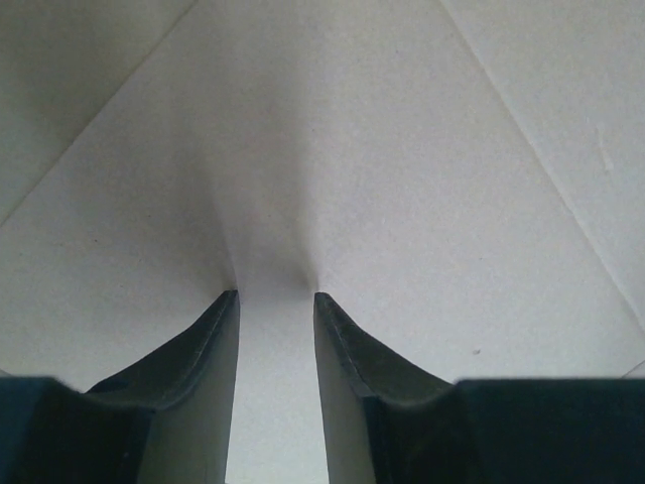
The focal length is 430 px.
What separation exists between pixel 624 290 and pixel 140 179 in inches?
7.83

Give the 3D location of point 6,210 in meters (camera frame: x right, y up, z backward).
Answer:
(-0.091, 0.009, -0.117)

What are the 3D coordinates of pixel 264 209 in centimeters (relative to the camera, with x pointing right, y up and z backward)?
(-1.9, 1.0, -13.8)

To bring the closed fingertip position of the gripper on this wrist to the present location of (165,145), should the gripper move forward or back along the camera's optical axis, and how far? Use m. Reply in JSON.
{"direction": "back", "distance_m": 0.027}

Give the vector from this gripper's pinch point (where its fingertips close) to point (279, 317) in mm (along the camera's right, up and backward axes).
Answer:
(-1, -7, -8)

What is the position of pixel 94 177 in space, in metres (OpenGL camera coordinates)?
(-0.066, 0.019, -0.120)

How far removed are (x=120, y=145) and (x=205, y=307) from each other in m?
0.060

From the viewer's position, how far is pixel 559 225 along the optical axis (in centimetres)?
17.1

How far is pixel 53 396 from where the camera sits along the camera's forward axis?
3.4 cm

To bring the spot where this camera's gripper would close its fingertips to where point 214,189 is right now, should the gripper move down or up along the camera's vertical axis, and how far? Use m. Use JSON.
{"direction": "up", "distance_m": 0.037}

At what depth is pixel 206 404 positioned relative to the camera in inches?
3.30

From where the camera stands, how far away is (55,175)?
0.117 metres

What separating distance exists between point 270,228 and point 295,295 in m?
0.028

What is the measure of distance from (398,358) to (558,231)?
0.113m

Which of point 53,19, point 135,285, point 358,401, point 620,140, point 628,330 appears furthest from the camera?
point 628,330

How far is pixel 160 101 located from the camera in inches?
4.59

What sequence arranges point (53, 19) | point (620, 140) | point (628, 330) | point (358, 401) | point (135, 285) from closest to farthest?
point (358, 401) → point (53, 19) → point (135, 285) → point (620, 140) → point (628, 330)

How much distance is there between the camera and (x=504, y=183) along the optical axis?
0.514ft

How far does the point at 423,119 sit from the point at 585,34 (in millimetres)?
56

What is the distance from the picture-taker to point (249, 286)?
148 millimetres

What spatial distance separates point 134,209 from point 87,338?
0.051 metres

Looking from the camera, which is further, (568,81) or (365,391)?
(568,81)

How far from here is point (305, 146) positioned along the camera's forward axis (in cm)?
13.3

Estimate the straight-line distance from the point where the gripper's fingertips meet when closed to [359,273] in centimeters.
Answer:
3.1

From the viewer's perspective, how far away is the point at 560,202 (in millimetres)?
166

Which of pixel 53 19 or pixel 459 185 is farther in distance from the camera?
pixel 459 185

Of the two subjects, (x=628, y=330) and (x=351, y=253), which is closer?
(x=351, y=253)
